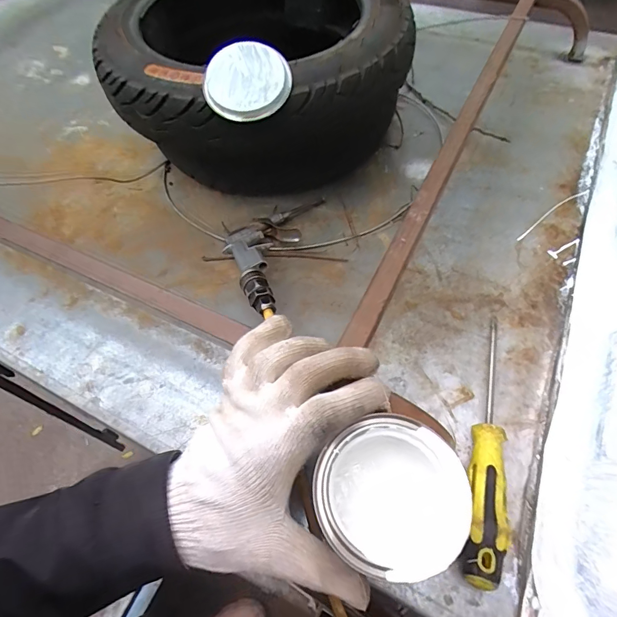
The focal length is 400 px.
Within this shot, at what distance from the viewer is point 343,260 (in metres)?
0.456

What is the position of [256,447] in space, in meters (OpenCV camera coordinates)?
(-0.032, 0.086, 0.249)

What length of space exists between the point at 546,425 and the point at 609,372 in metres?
0.071

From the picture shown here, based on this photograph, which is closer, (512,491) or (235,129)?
(512,491)

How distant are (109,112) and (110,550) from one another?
1.908ft

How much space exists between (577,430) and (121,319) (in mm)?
434

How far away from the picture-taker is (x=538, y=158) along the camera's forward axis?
52.1 cm

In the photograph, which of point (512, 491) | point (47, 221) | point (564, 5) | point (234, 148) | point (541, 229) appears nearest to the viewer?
point (512, 491)

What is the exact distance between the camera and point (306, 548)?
244mm

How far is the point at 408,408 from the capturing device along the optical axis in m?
0.283

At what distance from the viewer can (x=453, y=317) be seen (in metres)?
0.408

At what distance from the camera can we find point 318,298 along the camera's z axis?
0.430 meters

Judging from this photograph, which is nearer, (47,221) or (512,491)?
(512,491)

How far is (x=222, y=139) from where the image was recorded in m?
0.396

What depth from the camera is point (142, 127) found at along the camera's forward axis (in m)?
0.402

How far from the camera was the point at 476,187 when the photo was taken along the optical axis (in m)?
0.502

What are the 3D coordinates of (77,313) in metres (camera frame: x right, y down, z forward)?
(-0.245, 0.005, 0.428)

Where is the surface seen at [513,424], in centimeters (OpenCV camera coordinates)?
(17.5, 9.9, 34.4)

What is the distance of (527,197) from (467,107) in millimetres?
129

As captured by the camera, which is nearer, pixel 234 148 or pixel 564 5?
pixel 234 148

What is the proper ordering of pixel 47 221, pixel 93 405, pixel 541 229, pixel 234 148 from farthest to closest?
pixel 47 221 > pixel 541 229 > pixel 234 148 > pixel 93 405

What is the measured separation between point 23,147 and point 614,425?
0.805 m

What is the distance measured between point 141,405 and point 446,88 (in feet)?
2.108
